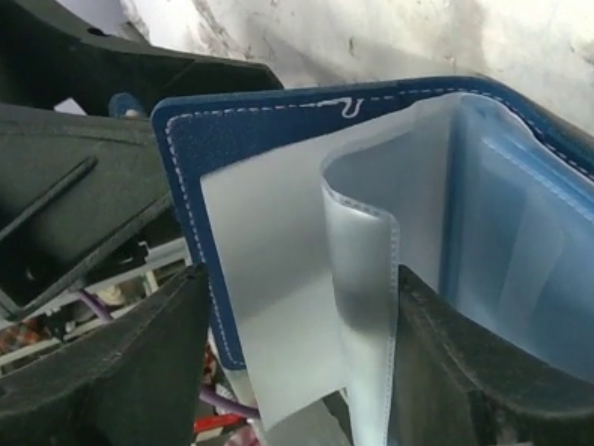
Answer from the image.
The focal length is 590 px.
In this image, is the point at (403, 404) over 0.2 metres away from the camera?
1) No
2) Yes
1
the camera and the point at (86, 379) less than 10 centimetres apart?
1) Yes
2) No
1
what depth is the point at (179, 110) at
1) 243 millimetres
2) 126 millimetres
2
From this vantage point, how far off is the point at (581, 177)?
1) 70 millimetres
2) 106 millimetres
2
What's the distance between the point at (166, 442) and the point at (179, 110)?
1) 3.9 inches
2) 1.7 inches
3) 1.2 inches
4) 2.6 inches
4
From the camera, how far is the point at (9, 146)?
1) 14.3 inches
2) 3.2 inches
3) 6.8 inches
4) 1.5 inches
3
